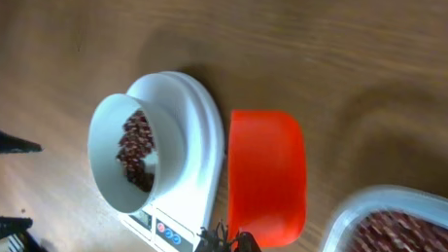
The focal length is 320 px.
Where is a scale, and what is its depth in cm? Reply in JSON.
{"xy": [168, 221], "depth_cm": 37.4}
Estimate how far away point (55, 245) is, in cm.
61.9
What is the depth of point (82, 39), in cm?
51.0
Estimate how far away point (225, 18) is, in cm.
33.2
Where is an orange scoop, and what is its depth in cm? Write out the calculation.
Location: (267, 146)
Edge pixels: (266, 111), (266, 246)
Span in the image = 246 - 111 = 135 px
True span: about 5.3 cm
Distance from the camera = focal length * true span / span in the image = 320 * 5.3 / 135 = 12.6 cm
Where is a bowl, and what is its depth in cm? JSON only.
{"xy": [124, 196], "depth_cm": 34.3}
